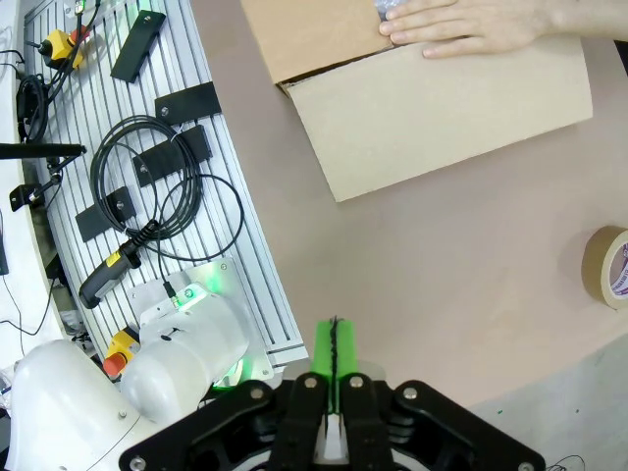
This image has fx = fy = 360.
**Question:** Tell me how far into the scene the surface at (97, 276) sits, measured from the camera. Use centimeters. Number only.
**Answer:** 58.6

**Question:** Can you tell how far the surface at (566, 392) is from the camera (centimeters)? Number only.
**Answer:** 135.2

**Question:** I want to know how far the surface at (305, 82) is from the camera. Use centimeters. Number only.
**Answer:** 29.6

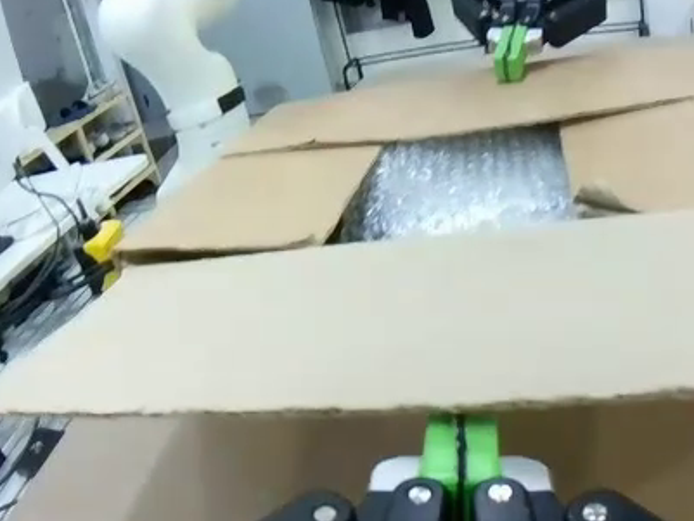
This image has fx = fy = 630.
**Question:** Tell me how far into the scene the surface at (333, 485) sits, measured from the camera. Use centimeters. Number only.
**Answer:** 28.2

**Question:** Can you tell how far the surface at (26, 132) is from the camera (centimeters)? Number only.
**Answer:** 108.8

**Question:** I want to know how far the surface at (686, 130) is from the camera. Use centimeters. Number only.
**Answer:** 27.9

